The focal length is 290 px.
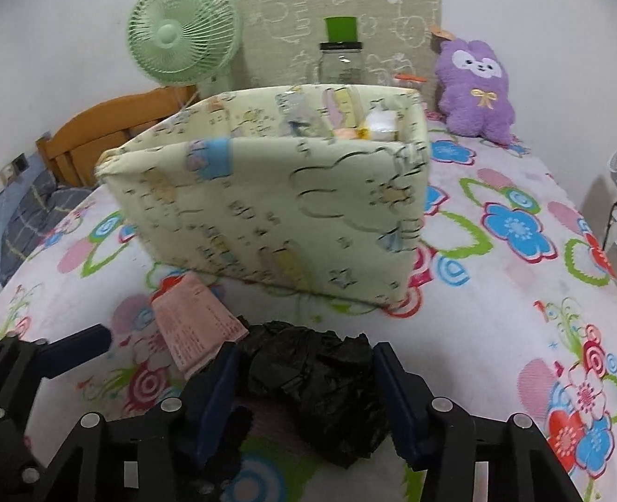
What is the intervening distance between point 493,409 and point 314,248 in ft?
0.418

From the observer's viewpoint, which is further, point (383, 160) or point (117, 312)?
point (117, 312)

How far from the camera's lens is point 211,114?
0.246 m

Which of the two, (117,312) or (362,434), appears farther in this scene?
(117,312)

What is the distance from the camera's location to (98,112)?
0.662 metres

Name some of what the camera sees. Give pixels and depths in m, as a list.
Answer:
- purple plush toy [476, 88]: 0.351 m
- crumpled black plastic bag [322, 399]: 0.102 m

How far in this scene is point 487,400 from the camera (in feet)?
0.366

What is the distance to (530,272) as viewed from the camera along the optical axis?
17.2cm

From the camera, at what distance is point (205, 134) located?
0.244 m

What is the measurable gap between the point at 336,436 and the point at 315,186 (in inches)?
4.11

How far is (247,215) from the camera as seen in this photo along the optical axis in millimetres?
144

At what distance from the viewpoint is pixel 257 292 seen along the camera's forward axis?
18.1 centimetres

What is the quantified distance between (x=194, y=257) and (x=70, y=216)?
0.335 m

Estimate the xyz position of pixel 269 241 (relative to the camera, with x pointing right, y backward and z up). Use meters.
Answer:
(-0.021, -0.151, 0.005)

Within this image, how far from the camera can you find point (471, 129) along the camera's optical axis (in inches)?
14.82

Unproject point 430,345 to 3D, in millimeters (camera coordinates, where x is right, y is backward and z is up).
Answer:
(68, -142, -51)

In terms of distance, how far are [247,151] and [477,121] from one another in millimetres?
420

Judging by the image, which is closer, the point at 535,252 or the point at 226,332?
the point at 226,332
